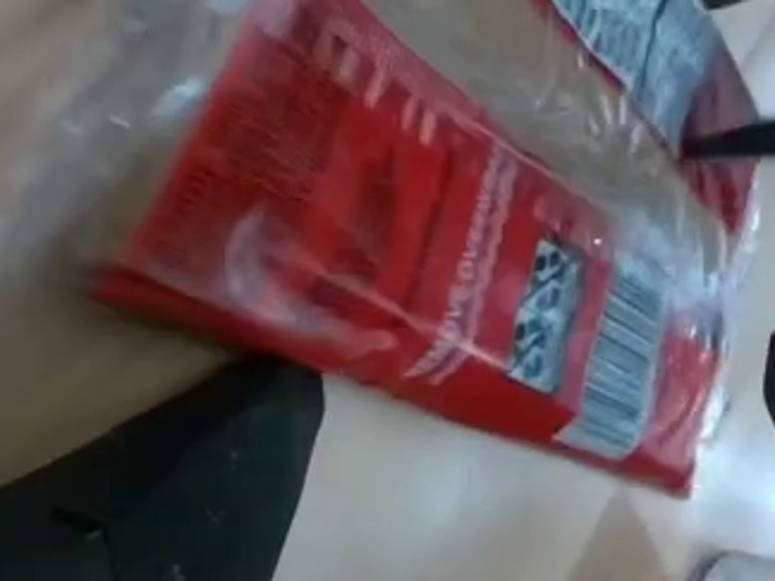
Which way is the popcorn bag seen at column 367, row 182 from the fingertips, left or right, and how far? left: 0.022 m
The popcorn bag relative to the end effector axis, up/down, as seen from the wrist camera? up: 0.027 m
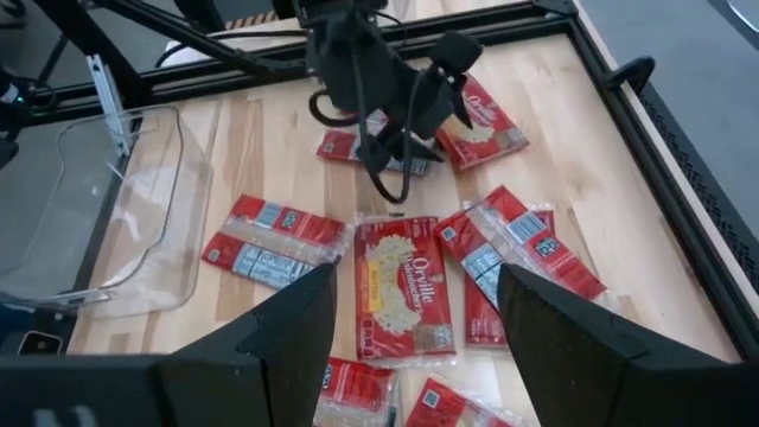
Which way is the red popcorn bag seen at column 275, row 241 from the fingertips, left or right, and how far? left: 0.147 m
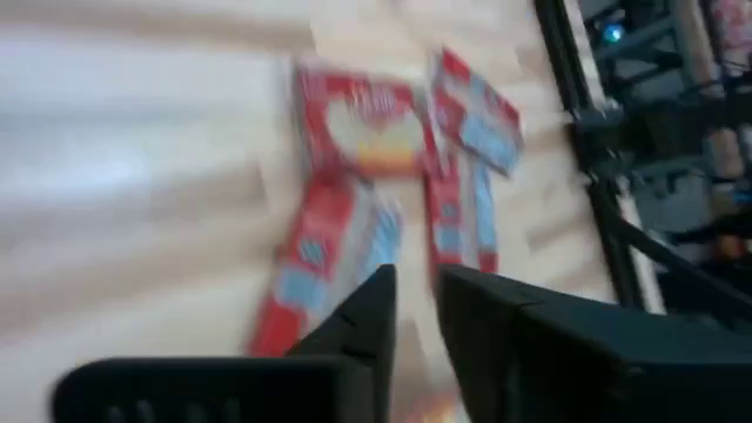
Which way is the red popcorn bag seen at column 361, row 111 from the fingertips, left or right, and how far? left: 0.030 m
